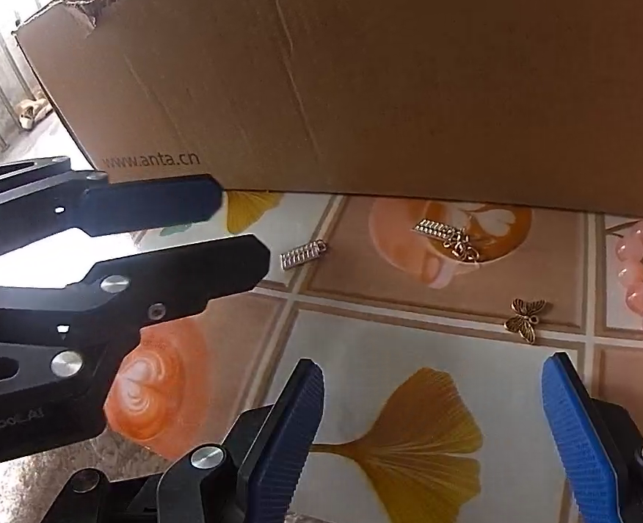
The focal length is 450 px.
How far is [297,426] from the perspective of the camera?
10.0 centimetres

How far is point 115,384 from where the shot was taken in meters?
0.166

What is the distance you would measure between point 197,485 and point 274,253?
0.116 m

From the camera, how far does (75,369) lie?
8.6cm

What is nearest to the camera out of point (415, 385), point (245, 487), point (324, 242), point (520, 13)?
point (245, 487)

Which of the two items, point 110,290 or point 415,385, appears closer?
point 110,290

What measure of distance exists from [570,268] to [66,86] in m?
0.244

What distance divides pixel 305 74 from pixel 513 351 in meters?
0.113

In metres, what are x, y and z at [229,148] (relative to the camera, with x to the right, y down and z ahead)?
(-0.042, -0.048, 0.191)

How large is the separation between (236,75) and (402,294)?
0.326 ft

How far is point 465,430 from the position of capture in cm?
11.7

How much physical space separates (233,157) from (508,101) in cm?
12.0

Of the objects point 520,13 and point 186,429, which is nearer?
point 520,13

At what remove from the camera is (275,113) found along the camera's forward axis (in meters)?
0.164

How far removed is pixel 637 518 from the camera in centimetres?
5.3

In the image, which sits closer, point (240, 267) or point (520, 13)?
point (520, 13)

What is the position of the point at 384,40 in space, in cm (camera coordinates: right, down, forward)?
(1.6, -6.6, 12.2)

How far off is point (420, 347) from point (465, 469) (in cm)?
4.1

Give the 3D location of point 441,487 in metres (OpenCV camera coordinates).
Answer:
(0.030, 0.062, 0.109)

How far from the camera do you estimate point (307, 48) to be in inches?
5.30

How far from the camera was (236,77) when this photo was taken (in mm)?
155

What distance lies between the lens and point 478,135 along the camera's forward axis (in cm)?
13.9

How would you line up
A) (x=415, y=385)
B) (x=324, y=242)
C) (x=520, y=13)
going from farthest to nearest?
(x=324, y=242)
(x=415, y=385)
(x=520, y=13)
